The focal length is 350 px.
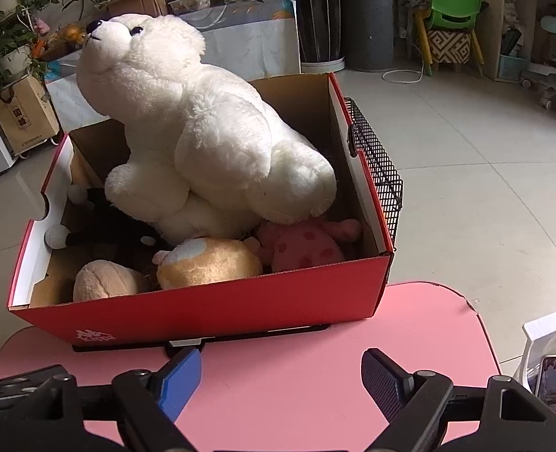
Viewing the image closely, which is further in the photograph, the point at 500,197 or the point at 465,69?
the point at 465,69

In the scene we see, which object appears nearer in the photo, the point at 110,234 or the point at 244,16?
the point at 110,234

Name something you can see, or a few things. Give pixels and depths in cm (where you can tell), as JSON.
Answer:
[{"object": "tan round plush", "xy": [104, 281], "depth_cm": 28.2}, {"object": "big white plush bear", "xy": [212, 140], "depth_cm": 22.5}, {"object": "black wire mesh basket", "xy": [376, 163]}, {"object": "red shoe box", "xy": [203, 311], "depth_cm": 26.2}, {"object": "pink table", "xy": [315, 346], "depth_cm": 30.0}, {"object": "pink spotted plush", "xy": [301, 243], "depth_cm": 31.4}]

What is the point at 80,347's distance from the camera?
0.327 meters

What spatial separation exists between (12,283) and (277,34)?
57.43 inches

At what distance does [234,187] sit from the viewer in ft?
0.899

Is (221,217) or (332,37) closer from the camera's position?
(221,217)

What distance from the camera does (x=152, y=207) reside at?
0.291 meters

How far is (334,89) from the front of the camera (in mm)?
335

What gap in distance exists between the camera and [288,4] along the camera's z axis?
50.73 inches

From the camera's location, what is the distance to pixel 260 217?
13.72 inches

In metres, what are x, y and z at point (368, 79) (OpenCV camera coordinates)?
(0.410, -0.686, 1.482)

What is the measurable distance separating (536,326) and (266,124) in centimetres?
36.4

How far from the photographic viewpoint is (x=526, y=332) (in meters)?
0.313

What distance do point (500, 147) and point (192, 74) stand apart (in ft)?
3.621

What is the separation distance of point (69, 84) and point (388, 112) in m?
1.417

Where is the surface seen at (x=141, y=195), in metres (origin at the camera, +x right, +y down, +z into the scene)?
(-0.114, -0.027, 0.277)

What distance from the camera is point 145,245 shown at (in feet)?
1.172
